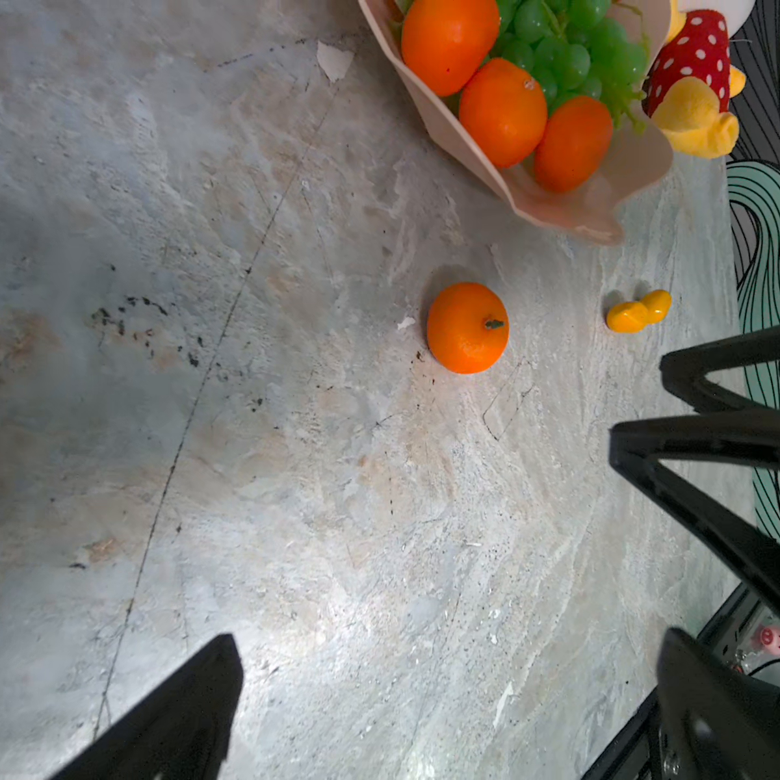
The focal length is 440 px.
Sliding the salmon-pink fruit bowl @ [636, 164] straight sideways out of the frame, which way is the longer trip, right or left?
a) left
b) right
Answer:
a) left
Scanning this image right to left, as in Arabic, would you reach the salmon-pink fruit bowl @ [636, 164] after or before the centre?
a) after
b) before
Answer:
b) before
